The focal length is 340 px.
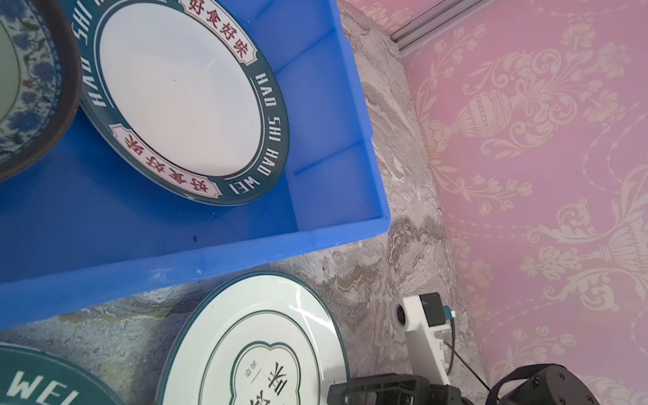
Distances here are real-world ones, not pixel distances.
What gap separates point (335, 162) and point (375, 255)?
17.4 cm

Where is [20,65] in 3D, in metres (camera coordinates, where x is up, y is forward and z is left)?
(0.065, 0.181, 0.156)

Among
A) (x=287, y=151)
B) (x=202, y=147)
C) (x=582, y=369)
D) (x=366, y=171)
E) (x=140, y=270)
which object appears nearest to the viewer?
(x=140, y=270)

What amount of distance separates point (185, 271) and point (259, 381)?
0.16 meters

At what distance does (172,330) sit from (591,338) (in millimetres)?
677

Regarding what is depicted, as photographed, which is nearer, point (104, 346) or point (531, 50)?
point (104, 346)

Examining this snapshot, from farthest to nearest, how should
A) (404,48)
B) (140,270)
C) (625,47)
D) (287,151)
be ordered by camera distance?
(404,48) > (625,47) > (287,151) > (140,270)

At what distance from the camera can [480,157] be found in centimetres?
68.1

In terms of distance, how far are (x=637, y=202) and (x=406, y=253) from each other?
15.07 inches

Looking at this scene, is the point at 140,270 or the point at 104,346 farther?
the point at 104,346

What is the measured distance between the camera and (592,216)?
576mm

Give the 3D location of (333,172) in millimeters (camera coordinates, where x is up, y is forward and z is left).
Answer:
(24, 310, -9)

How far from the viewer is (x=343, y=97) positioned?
30.3 centimetres

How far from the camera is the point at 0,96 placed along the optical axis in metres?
0.17

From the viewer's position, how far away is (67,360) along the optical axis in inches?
7.13

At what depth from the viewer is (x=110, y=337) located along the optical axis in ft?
0.65

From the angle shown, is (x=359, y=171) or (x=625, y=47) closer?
(x=359, y=171)

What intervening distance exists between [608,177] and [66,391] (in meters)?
0.72

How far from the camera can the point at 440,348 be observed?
0.32 metres

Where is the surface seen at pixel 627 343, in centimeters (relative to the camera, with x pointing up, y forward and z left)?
(-21.8, 54.8, -50.0)

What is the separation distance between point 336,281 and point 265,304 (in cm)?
10.8

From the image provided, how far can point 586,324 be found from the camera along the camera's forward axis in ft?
1.91

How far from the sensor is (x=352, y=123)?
299 mm
